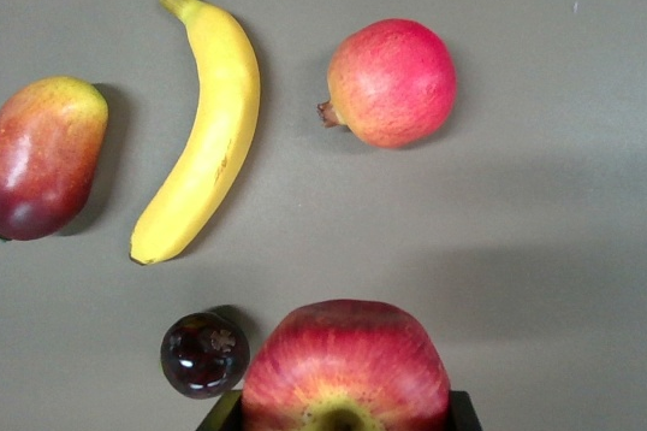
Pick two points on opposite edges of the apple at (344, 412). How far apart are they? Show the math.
Actual size ≈ 6.2 cm
Opposite edges: (242, 405), (445, 420)
Apparent size = sqrt((445 - 242)^2 + (420 - 405)^2) = 204 px
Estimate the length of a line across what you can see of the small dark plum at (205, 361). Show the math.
Actual size ≈ 5.9 cm
Opposite edges: (205, 312), (205, 397)
Apparent size = 397 - 312 = 85 px
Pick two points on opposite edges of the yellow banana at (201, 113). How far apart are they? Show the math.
Actual size ≈ 16.0 cm
Opposite edges: (186, 244), (214, 6)
Apparent size = sqrt((214 - 186)^2 + (244 - 6)^2) = 240 px
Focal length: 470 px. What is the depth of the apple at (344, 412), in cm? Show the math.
Depth = focal length * actual size / apparent size = 470 * 6.2 / 204 = 14.3 cm
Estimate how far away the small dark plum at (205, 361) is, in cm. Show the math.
Depth = focal length * actual size / apparent size = 470 * 5.9 / 85 = 32.6 cm
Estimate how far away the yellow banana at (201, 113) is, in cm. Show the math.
Depth = focal length * actual size / apparent size = 470 * 16.0 / 240 = 31.3 cm
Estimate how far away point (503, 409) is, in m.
0.363
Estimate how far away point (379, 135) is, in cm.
27.8
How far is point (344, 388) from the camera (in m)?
0.133
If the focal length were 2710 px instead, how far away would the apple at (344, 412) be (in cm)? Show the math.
Depth = focal length * actual size / apparent size = 2710 * 6.2 / 204 = 82.4 cm
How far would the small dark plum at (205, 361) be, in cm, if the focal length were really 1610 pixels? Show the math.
Depth = focal length * actual size / apparent size = 1610 * 5.9 / 85 = 111.8 cm
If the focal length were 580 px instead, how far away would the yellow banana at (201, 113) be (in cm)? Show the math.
Depth = focal length * actual size / apparent size = 580 * 16.0 / 240 = 38.7 cm
